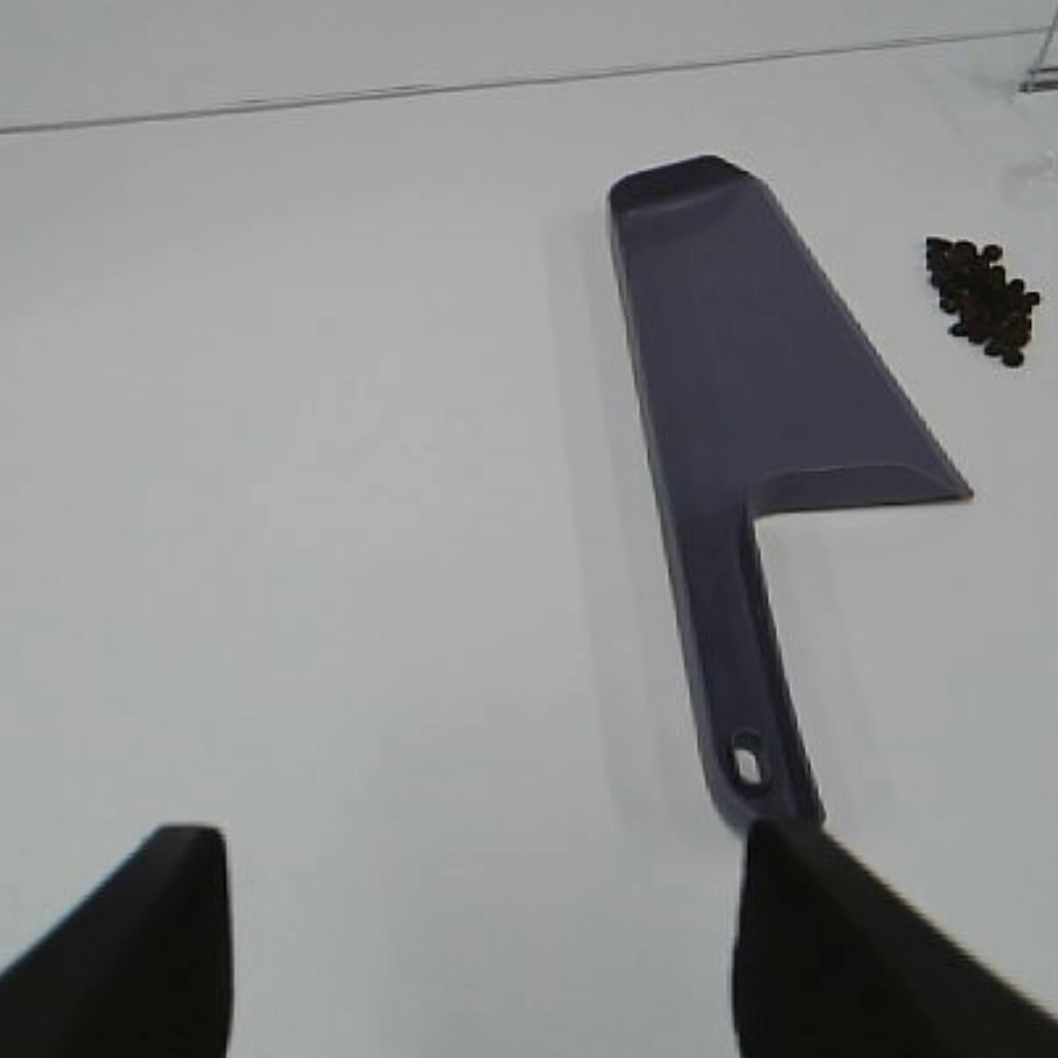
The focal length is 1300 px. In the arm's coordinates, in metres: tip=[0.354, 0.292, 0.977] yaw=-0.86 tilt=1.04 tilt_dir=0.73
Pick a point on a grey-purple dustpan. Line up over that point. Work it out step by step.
Grey-purple dustpan: at (761, 369)
Where the gripper would land: below the image
Error right in the image ≈ 0.114 m
Error up in the image ≈ 0.343 m
Image right, in the arm's axes = (cos(yaw), sin(yaw)) = (cos(-0.86), sin(-0.86)) = (0.652, -0.758)
Image up, in the arm's axes = (-sin(yaw), cos(yaw)) = (0.758, 0.652)
Move = error right × image right + error up × image up = 0.114 × (0.652, -0.758) + 0.343 × (0.758, 0.652) = (0.334, 0.137) m
New position = tip + move = (0.354, 0.292) + (0.334, 0.137) = (0.688, 0.429) m
Distance to move = √(0.334² + 0.137²) = 0.361 m
Lined up already (within 0.02 m)? 0.361 ≥ 0.02, so no
